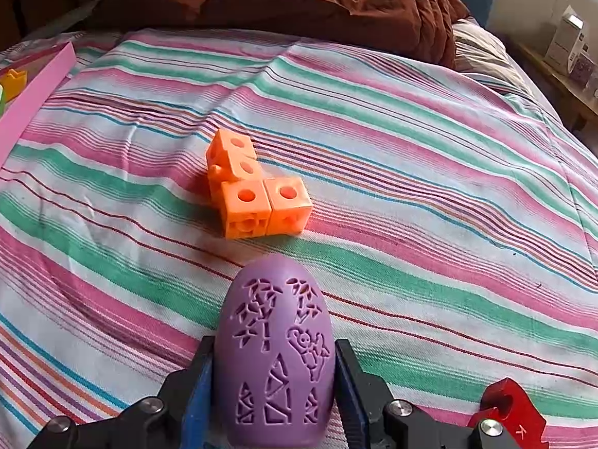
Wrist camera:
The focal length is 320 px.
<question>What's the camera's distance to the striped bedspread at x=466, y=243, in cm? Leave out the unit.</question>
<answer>16.0</answer>
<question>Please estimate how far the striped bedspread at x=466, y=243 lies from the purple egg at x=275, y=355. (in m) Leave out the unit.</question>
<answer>0.135</answer>
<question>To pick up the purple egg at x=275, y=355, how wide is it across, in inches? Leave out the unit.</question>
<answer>1.6</answer>
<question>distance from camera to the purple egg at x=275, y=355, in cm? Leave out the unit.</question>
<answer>9.7</answer>
